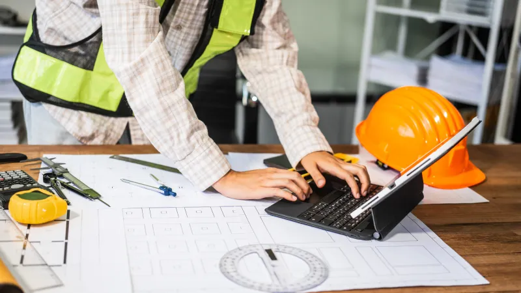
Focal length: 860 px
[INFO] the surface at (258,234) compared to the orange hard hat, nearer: The surface at (258,234).
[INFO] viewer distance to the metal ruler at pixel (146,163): 177 centimetres.
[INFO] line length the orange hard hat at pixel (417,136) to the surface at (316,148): 21 centimetres.
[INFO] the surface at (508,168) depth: 194 centimetres.
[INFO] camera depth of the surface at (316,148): 176 centimetres.
